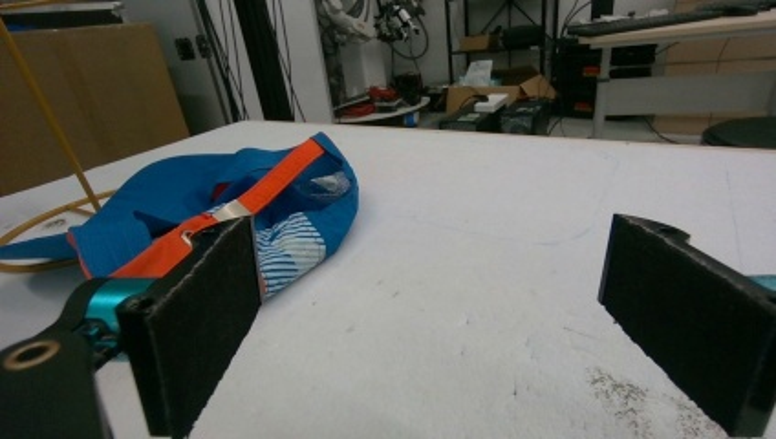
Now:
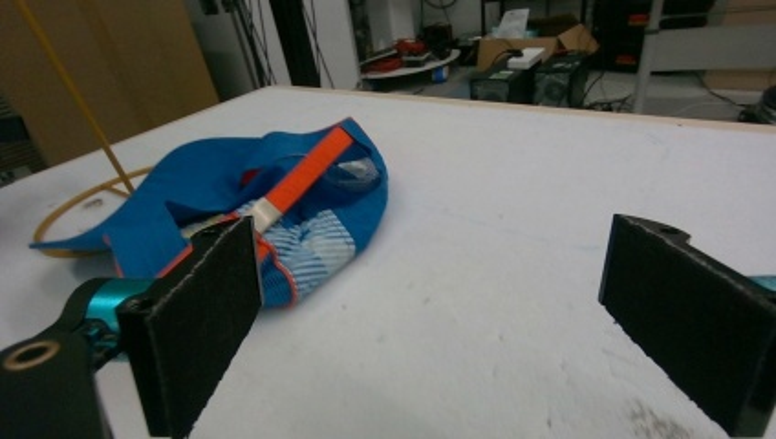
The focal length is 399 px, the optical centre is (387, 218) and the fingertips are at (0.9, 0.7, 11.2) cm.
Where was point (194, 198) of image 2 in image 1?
[164, 211]
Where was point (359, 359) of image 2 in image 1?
[329, 347]
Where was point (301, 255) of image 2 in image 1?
[270, 253]
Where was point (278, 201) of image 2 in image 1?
[250, 203]
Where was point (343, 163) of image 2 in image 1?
[315, 178]
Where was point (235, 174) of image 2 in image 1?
[206, 189]
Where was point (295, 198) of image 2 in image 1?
[266, 202]
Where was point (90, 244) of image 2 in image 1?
[53, 250]
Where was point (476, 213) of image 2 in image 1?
[443, 218]
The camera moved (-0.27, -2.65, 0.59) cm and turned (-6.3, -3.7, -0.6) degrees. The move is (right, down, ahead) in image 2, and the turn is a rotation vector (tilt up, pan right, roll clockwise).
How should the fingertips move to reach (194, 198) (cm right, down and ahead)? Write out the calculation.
Match in image 1: (164, 211)
Lens distortion: small
Without the rotation = (164, 211) rotated by (6.3, 3.7, 0.6) degrees = (195, 166)
Parallax in y = 166 − 198 = -32 px
Pixels from centre = 166 − 218 = -52 px
Depth = (focal length × move down − pixels from centre × move ahead) ÷ parallax = (399 × (-2.65) − (-52) × 0.59) ÷ (-32) = (-1057.35 − (-30.68)) ÷ (-32) = -1026.67 ÷ (-32) = 32.1 cm
Right of the camera = (x − centre x) × depth ÷ focal length = (194 − 387) × 32.1 ÷ 399 = -15.5 cm
Down from the camera = (y − centre y) × depth ÷ focal length = (198 − 218) × 32.1 ÷ 399 = -1.6 cm
From the fingertips = (right, down, depth) − fingertips = (-15.5, -1.6, 32.1) − (0.9, 0.7, 11.2) = (-16.4, -2.3, 20.9) cm
Would closing now pinch that exact spot? no
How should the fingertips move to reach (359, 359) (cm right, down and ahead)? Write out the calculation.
Match in image 1: (329, 347)
Lens distortion: small
Without the rotation = (329, 347) rotated by (6.3, 3.7, 0.6) degrees = (355, 299)
Parallax in y = 299 − 359 = -60 px
Pixels from centre = 299 − 218 = 81 px
Depth = (focal length × move down − pixels from centre × move ahead) ÷ parallax = (399 × (-2.65) − 81 × 0.59) ÷ (-60) = (-1057.35 − 47.79) ÷ (-60) = -1105.14 ÷ (-60) = 18.4 cm
Right of the camera = (x − centre x) × depth ÷ focal length = (359 − 387) × 18.4 ÷ 399 = -1.3 cm
Down from the camera = (y − centre y) × depth ÷ focal length = (359 − 218) × 18.4 ÷ 399 = 6.5 cm
From the fingertips = (right, down, depth) − fingertips = (-1.3, 6.5, 18.4) − (0.9, 0.7, 11.2) = (-2.2, 5.8, 7.2) cm
Would closing now pinch that exact spot? no
